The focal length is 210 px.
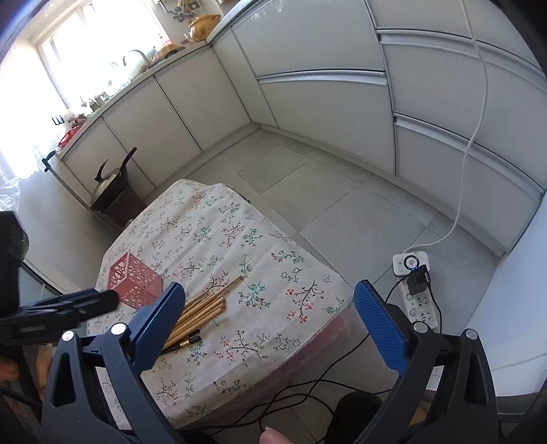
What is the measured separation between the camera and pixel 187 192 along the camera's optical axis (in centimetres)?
58.8

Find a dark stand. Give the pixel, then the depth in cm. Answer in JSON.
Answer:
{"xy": [126, 208], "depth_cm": 100.3}

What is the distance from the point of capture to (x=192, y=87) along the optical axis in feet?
3.439

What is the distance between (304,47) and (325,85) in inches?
5.85

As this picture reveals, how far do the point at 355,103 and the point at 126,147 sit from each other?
4.207 feet

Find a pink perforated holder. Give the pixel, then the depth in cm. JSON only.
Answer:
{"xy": [135, 282], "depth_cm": 31.4}

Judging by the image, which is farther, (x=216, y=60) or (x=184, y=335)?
(x=216, y=60)

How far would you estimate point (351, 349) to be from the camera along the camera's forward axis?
40.6cm

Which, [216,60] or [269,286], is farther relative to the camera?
[216,60]

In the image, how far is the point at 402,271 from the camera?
1.396 ft

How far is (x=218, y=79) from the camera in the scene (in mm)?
1087

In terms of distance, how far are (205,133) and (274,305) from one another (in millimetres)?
1309

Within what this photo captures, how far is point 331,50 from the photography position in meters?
0.410

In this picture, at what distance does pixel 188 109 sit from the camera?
3.673 feet

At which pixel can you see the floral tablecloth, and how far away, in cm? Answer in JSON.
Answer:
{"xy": [219, 236], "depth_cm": 41.8}

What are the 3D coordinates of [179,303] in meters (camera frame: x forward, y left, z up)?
(0.099, 0.048, -0.041)

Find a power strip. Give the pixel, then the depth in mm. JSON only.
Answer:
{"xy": [421, 310], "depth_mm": 361}

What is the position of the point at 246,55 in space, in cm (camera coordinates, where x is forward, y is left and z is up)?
(76.3, 11.4, 81.7)

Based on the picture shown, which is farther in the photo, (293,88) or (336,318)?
(293,88)

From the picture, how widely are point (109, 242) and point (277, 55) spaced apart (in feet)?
4.352

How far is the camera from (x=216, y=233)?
426 millimetres
